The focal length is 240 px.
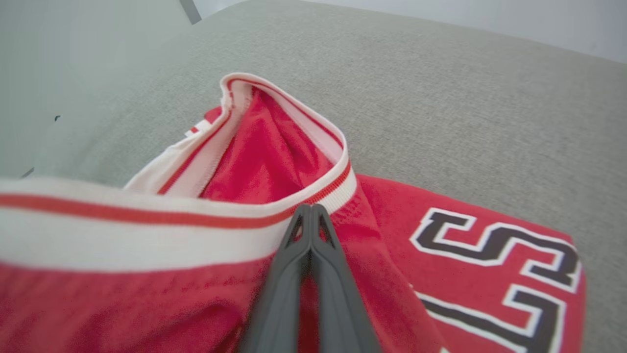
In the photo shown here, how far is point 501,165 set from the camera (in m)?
0.142

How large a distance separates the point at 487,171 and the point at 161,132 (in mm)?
288

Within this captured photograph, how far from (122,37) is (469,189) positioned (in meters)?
1.065

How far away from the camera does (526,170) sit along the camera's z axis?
0.448ft

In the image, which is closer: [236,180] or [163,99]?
[236,180]

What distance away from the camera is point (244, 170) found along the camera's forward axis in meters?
0.149

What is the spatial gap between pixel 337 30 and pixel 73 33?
0.857 m

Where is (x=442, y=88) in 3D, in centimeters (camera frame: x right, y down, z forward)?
(10.3, -8.5, 18.8)

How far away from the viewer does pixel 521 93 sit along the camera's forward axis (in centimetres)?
17.0

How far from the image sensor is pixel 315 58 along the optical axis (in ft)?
0.847

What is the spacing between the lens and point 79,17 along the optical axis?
0.654 m

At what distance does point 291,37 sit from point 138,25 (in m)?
0.812

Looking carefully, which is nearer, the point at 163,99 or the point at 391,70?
the point at 391,70

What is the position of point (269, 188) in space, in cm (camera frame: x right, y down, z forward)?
(-2.6, -0.5, 14.3)

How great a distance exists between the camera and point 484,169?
0.143 meters

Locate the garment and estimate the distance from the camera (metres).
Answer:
[274, 162], 0.147 metres

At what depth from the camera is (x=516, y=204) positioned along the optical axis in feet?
0.419

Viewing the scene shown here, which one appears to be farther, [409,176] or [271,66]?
[271,66]
